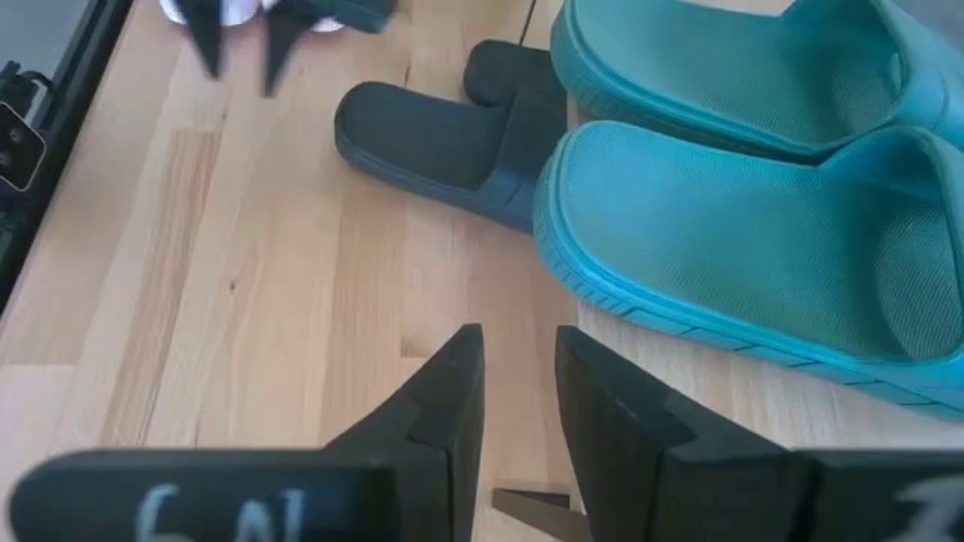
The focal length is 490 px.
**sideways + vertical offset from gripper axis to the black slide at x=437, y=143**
4.5 cm to the left, 1.5 cm up.

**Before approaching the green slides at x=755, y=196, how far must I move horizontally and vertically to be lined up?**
10.1 cm to the right, 1.5 cm up.

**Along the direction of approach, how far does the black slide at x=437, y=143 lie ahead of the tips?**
Roughly 29.5 cm.

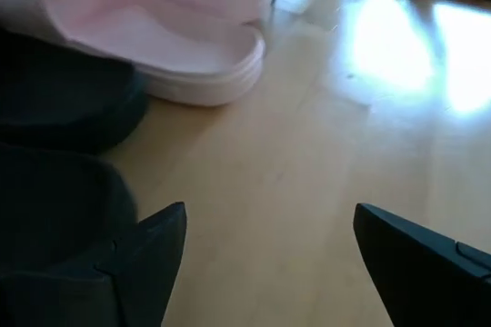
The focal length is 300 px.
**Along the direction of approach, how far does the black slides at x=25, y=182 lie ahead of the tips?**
Roughly 3.5 cm.

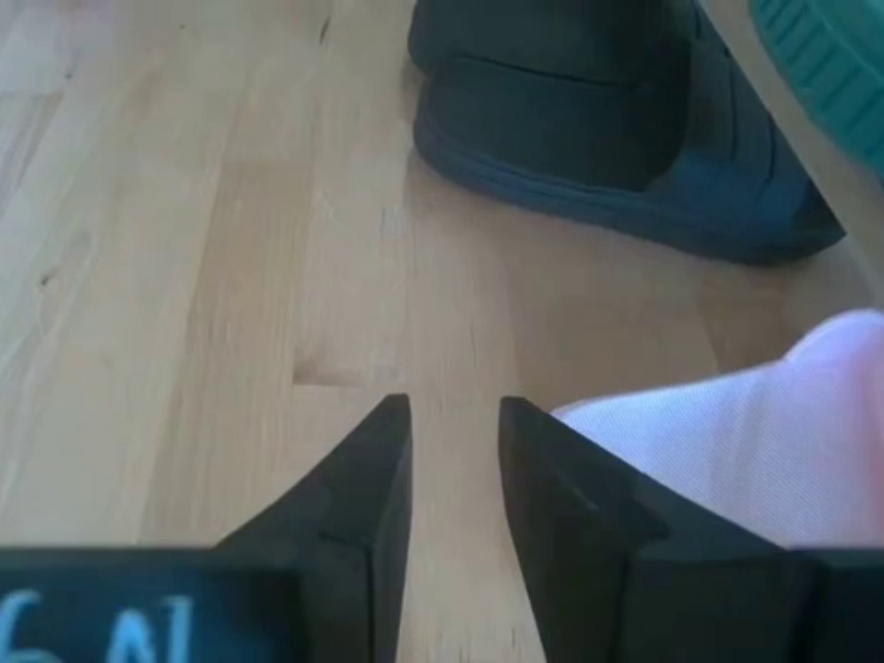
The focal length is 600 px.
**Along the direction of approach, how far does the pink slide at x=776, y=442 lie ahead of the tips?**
Roughly 10.5 cm.

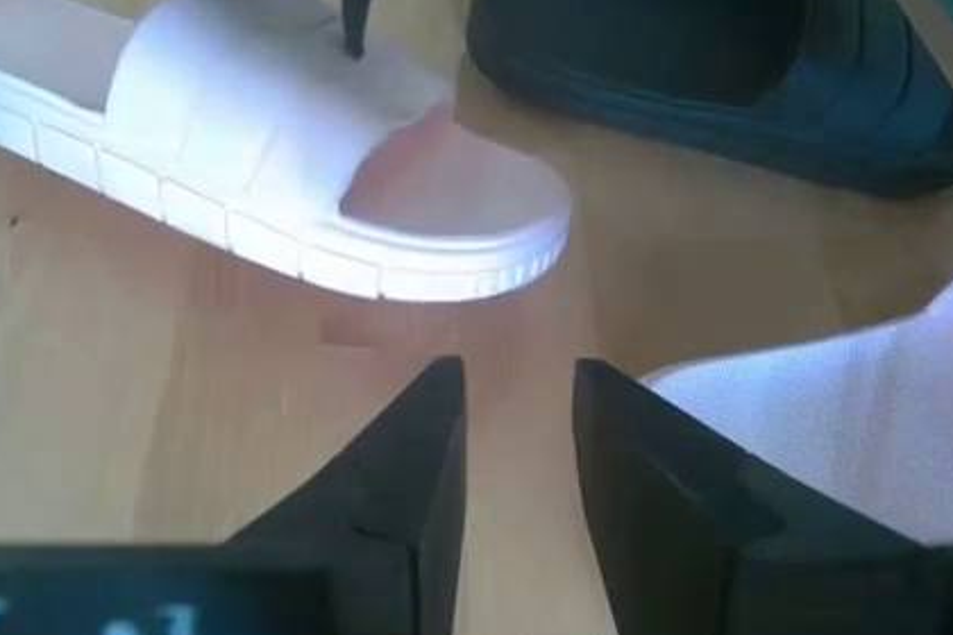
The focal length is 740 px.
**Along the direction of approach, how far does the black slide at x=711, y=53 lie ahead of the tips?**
Roughly 22.9 cm.

